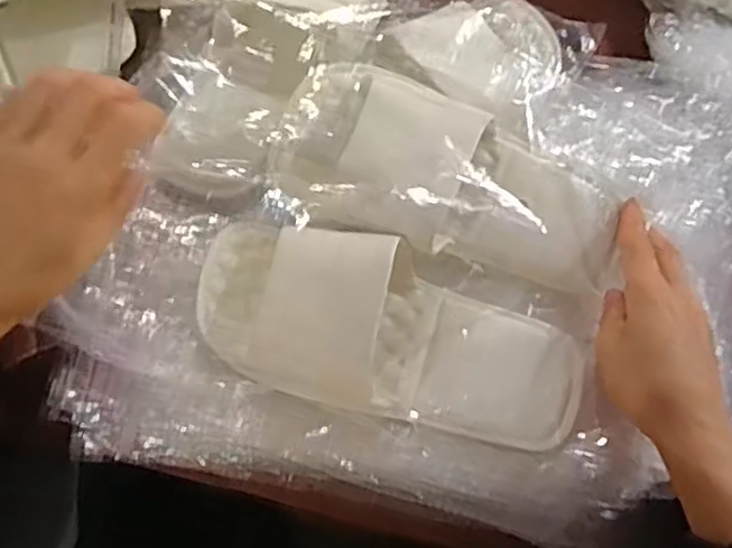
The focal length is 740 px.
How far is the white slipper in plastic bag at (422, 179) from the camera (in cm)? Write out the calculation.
Edge pixels: (283, 123), (614, 222)
Actual size ≈ 21.4 cm
Size in pixels = √((614 − 283)² + (222 − 123)²) = 345 px
Distance = focal length × actual size ÷ size in pixels = 740 × 21.4 ÷ 345 = 45.9 cm
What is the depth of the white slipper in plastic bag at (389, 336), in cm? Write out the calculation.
Edge pixels: (197, 285), (584, 370)
Actual size ≈ 22.8 cm
Size in pixels = √((584 − 197)² + (370 − 285)²) = 396 px
Distance = focal length × actual size ÷ size in pixels = 740 × 22.8 ÷ 396 = 42.6 cm
